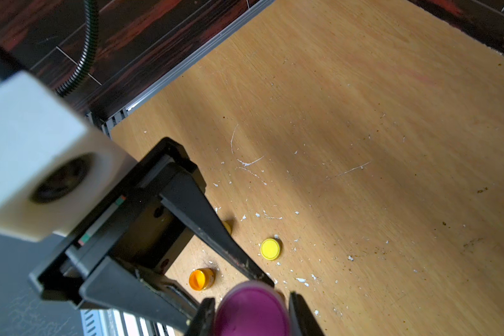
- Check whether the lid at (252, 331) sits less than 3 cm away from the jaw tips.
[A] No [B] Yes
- B
